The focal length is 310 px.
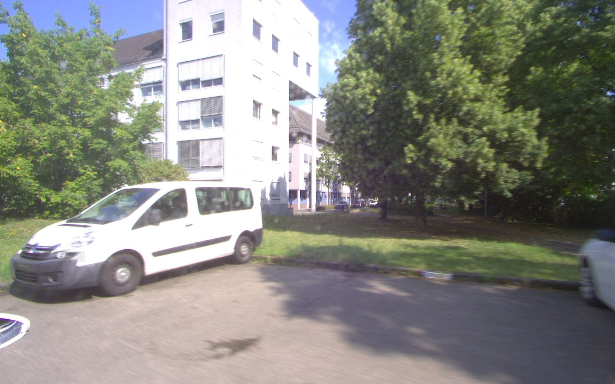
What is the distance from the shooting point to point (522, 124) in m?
9.63

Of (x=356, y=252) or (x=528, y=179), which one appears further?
(x=528, y=179)

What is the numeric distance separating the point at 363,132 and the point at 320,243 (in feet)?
14.4

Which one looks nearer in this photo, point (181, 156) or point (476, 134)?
point (476, 134)

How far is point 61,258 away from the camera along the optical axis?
482 centimetres

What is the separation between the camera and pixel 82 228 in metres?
5.15

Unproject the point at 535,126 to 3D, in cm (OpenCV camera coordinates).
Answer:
(906, -271, 1251)

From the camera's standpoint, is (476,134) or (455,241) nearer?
(476,134)

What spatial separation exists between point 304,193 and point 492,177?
4498 centimetres

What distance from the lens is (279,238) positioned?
11.9 m

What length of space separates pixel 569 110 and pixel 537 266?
25.5ft

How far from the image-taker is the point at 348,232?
14.7 m

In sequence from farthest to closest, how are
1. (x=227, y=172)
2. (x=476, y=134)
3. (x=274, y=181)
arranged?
(x=274, y=181), (x=227, y=172), (x=476, y=134)

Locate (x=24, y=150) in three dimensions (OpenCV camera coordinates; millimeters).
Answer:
(-10982, -1753, 12174)

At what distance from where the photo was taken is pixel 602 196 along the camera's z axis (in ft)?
50.2

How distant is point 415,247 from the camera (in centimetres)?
972

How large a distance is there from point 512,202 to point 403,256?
62.8ft

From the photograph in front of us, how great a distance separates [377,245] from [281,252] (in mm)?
3549

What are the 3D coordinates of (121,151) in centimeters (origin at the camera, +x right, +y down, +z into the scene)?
(-741, -178, 1248)

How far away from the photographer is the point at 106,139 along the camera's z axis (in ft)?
40.6

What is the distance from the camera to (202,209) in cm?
741

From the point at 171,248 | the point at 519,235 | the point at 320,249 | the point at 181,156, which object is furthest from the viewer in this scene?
the point at 181,156

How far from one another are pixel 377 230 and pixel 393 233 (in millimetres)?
1534
